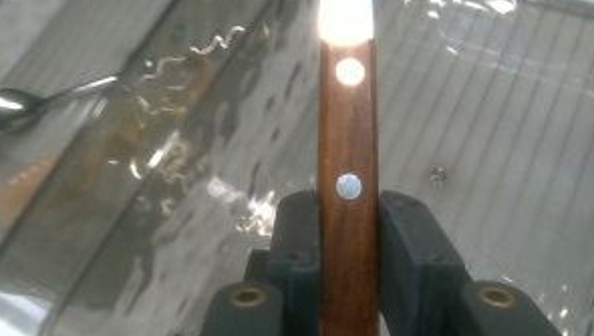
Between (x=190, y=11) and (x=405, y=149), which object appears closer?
(x=190, y=11)

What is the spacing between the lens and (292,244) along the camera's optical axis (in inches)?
2.89

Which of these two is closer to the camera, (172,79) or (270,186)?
(172,79)

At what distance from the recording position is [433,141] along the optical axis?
210mm

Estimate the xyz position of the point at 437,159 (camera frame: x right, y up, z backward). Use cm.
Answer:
(6.7, 0.4, -20.5)

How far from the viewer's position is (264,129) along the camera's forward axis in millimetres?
196

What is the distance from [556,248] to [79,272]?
0.181 metres

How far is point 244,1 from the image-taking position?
0.687ft

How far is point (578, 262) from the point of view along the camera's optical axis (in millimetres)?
175

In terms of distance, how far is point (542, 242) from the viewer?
18.1cm

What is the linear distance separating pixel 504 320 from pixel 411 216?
0.027m

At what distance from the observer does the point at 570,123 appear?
0.203 metres

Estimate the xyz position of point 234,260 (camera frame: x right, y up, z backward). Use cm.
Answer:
(-2.8, -4.3, -19.9)

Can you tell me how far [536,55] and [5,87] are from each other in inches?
11.29

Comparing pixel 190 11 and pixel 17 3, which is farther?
pixel 17 3

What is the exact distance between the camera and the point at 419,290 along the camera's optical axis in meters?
0.067

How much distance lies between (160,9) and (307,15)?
12.8 cm

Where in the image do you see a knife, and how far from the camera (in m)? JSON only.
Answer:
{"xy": [347, 145], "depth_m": 0.088}
